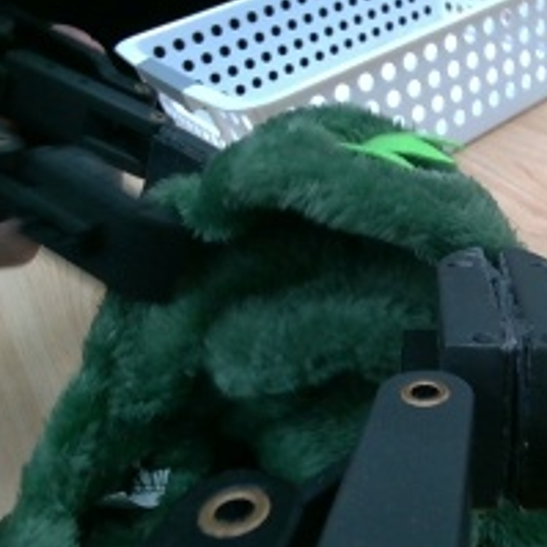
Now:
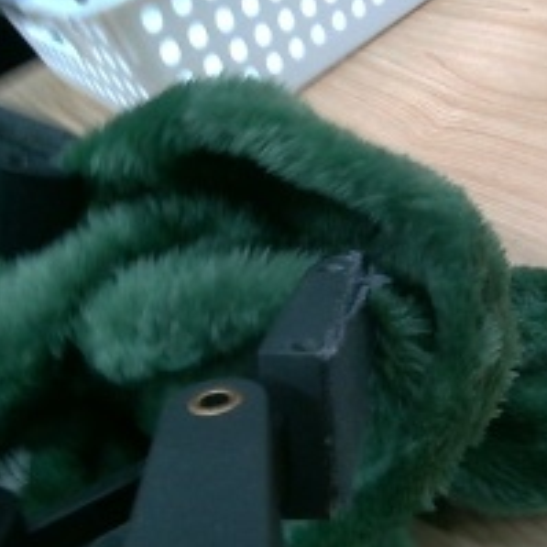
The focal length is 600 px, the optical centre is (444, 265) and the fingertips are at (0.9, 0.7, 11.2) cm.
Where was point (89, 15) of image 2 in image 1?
[242, 108]
